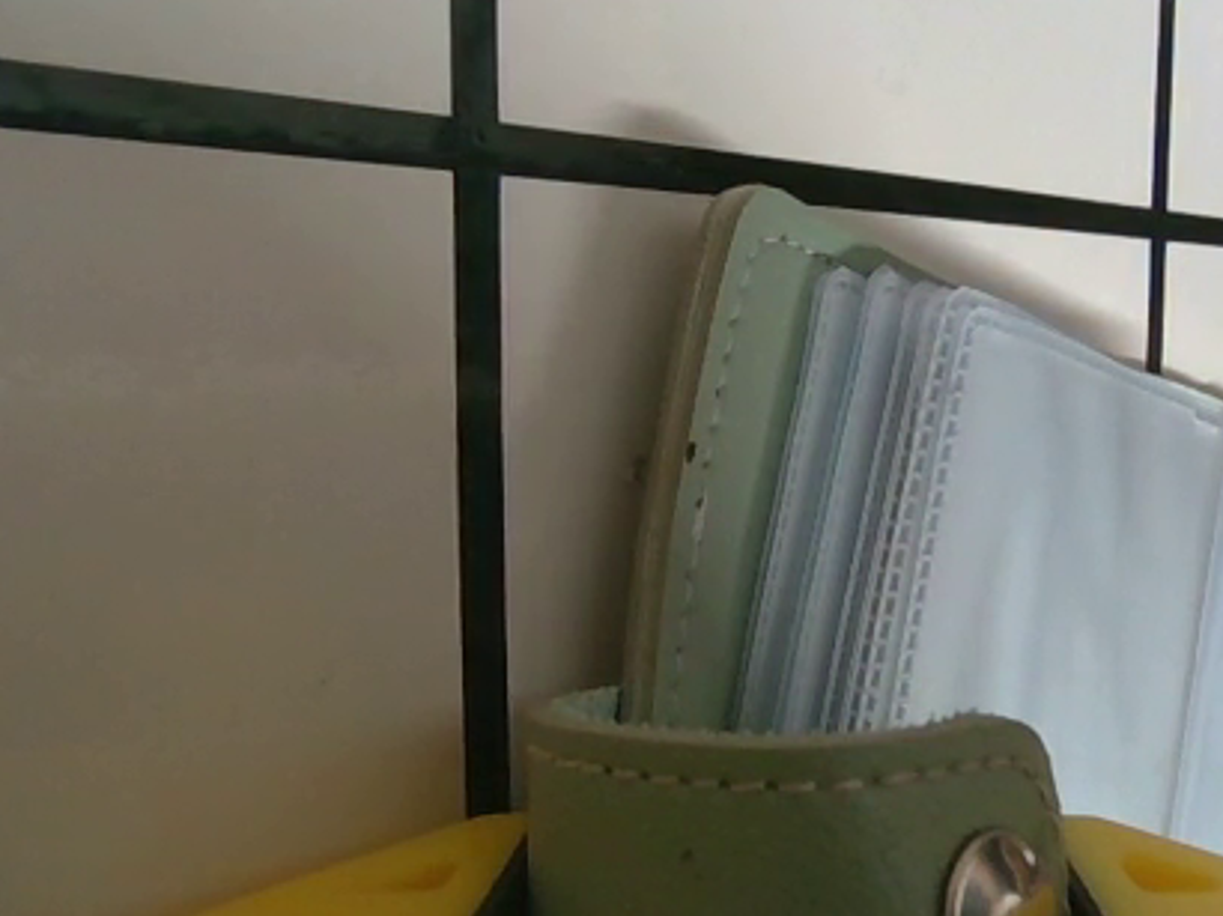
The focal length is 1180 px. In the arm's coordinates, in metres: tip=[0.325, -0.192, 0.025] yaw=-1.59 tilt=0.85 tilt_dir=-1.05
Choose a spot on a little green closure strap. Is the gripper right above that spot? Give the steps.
Little green closure strap: pixel (750, 911)
Going straight down, the gripper lands at: (657, 811)
Gap right in the picture ≈ -0.017 m, after correcting for the viewing angle (in raw pixels, the point is right of the landing spot)
Gap up in the picture ≈ 0.007 m, after correcting for the viewing angle (in raw pixels, the point is below the landing spot)
Picture right, in the arm's axes = (cos(yaw), sin(yaw)) = (cos(-1.59), sin(-1.59)) = (-0.019, -1.000)
Picture up, in the arm's axes = (-sin(yaw), cos(yaw)) = (1.000, -0.019)
Move = gap right × picture right + gap up × picture up = -0.017 × (-0.019, -1.000) + 0.007 × (1.000, -0.019) = (0.007, 0.017) m
Goal = tip + move = (0.325, -0.192) + (0.007, 0.017) = (0.332, -0.175) m
Length of the move = √(0.007² + 0.017²) = 0.018 m
Lined up (within 0.02 m)? 0.018 < 0.02, so yes
